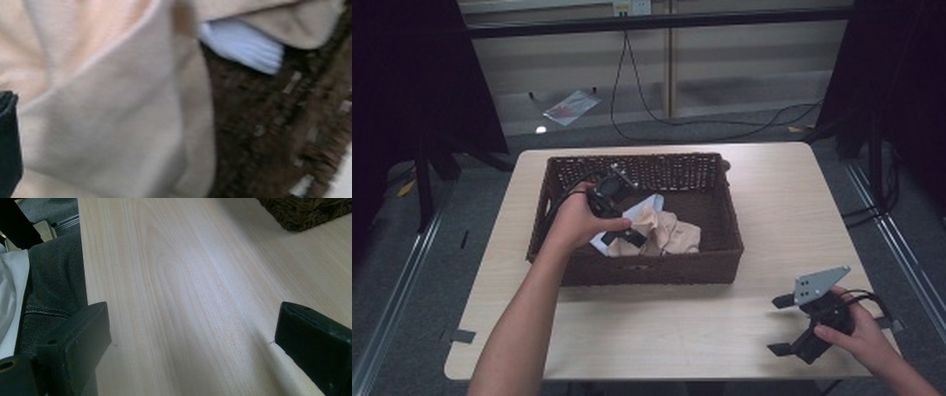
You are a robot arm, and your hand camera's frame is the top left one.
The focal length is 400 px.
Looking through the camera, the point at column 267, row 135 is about 0.209 m away.
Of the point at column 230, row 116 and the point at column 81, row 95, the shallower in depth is the point at column 81, row 95.
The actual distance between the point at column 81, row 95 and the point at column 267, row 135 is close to 0.114 m.
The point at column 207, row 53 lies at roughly 0.205 m from the camera.
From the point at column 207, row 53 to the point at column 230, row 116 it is 0.035 m.
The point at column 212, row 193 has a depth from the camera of 0.200 m.
